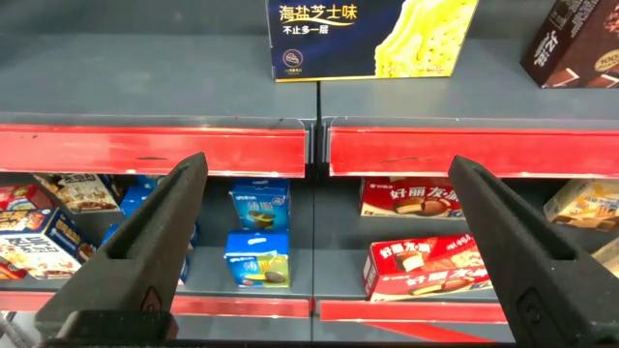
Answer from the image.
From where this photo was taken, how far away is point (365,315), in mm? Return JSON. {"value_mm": 580}
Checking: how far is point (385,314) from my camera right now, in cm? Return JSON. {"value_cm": 57.6}
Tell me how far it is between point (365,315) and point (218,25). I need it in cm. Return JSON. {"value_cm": 52.9}
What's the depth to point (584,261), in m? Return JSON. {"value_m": 0.076}
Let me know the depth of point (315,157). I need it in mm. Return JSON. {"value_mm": 271}
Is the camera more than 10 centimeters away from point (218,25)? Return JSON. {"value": true}
